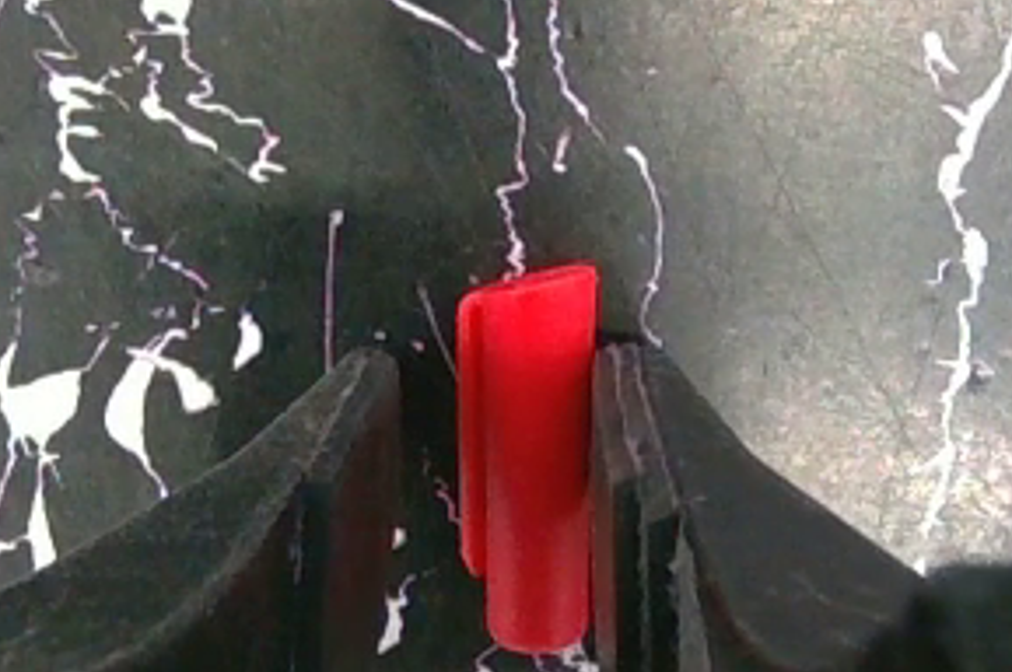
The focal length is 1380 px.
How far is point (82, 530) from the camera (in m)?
0.155
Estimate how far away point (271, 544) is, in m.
0.088
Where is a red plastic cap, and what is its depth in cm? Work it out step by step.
Pixel: (527, 453)
Edges: (527, 274), (527, 652)
Apparent size = 652 − 274 = 378 px
Physical size ≈ 4.2 cm
Depth = focal length × physical size ÷ apparent size = 1380 × 4.2 ÷ 378 = 15.3 cm
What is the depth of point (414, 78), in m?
0.147
